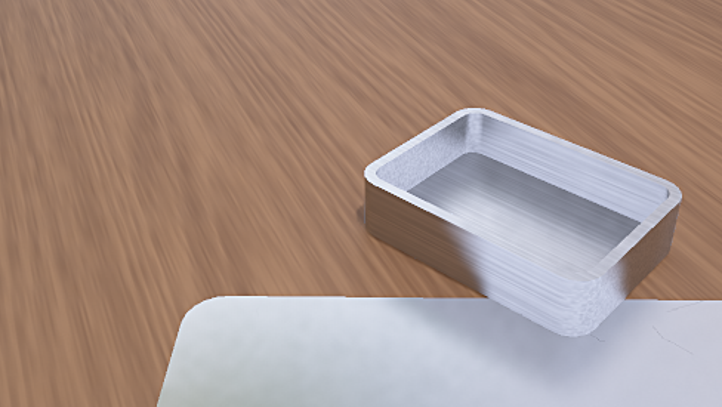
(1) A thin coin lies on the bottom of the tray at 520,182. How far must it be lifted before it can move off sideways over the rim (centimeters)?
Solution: 1.6
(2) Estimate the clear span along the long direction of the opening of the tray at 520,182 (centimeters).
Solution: 7.6
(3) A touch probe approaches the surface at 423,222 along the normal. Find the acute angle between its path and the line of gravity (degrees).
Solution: 90
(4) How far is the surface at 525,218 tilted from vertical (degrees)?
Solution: 90
